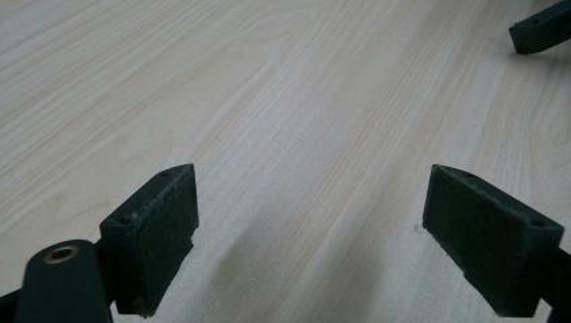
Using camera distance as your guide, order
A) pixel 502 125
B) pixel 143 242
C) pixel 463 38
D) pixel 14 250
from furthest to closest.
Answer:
1. pixel 463 38
2. pixel 502 125
3. pixel 14 250
4. pixel 143 242

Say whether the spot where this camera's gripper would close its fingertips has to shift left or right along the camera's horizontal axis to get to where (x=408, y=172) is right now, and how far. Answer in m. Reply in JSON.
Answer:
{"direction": "right", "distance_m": 0.050}

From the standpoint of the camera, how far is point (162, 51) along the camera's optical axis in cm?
18.2

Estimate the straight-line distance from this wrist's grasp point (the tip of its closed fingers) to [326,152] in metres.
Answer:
0.04

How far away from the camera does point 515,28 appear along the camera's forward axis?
0.17 m

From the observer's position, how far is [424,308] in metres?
0.11

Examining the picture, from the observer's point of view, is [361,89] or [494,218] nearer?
[494,218]

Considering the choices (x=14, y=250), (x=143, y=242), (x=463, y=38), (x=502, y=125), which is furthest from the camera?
(x=463, y=38)

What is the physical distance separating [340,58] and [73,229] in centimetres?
16.7

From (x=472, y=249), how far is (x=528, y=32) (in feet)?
0.53

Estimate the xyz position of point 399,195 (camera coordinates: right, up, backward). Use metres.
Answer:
(0.053, -0.016, -0.136)

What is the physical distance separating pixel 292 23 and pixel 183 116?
0.10 m

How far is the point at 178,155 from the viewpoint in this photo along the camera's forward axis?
14.5cm

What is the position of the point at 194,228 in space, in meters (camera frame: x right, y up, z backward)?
(-0.029, -0.021, -0.092)

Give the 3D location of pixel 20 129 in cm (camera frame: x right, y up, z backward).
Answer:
(-13.9, 1.7, -15.2)

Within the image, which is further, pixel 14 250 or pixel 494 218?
pixel 14 250

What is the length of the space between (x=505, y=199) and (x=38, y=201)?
178mm

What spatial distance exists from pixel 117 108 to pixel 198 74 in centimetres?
4.8

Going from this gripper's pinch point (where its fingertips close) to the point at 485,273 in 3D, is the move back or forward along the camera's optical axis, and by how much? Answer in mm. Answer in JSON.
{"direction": "back", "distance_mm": 40}

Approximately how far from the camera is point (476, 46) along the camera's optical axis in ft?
0.62

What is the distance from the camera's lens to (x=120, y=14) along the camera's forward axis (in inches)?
7.87

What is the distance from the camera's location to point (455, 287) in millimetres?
117

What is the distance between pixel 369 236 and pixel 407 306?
1.17 inches

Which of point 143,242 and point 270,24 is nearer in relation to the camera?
point 143,242

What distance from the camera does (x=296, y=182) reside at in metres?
0.14

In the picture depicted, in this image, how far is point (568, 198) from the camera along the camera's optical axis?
5.35 inches

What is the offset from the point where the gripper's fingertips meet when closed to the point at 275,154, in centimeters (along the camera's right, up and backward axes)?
(-1.5, 1.1, -3.3)
